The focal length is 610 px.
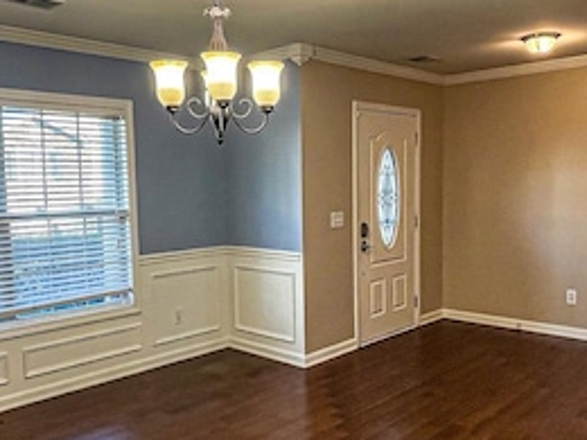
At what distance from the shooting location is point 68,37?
4.30m

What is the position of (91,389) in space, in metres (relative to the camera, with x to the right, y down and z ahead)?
(-1.48, 1.24, 4.43)

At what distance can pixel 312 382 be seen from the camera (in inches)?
175

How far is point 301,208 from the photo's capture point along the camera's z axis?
4.80m

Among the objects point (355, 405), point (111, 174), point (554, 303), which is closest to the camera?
point (355, 405)

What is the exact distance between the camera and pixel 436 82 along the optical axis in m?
6.10

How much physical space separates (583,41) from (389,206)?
6.81 ft

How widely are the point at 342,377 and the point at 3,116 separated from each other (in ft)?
9.84

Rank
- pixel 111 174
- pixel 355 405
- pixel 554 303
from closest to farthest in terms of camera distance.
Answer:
pixel 355 405 < pixel 111 174 < pixel 554 303

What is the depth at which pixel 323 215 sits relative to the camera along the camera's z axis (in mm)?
4993

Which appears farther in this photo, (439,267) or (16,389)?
(439,267)

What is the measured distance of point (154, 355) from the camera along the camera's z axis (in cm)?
492

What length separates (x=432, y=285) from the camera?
20.3ft

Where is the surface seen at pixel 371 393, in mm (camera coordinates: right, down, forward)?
(536, 1203, 4165)

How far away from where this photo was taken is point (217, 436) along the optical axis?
353cm

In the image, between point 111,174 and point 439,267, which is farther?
point 439,267

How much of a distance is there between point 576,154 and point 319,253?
247cm

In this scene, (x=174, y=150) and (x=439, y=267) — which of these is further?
(x=439, y=267)

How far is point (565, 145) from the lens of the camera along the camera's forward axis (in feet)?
17.8

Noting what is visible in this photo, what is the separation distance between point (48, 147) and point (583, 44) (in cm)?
412

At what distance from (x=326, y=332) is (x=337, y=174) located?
4.33 ft

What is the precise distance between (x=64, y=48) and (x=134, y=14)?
0.87 meters

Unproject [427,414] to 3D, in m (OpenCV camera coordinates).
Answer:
(0.84, 1.22, 3.78)
